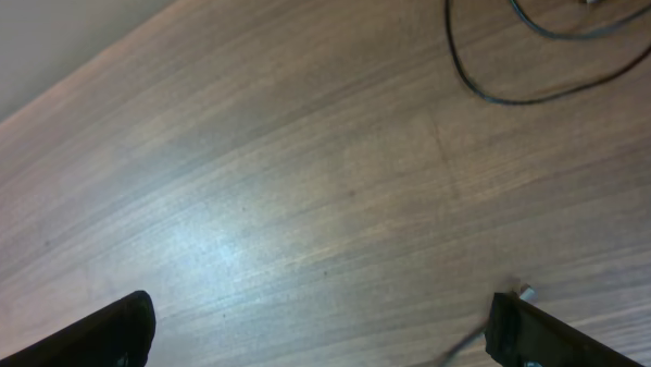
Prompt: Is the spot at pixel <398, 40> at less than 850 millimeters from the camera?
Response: yep

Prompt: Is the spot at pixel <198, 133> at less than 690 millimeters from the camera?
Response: yep

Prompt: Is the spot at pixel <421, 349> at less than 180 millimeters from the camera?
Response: nope

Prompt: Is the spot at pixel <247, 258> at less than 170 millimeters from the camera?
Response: nope

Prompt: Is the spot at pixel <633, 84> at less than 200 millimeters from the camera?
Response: nope

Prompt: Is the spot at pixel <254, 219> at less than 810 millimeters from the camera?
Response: yep

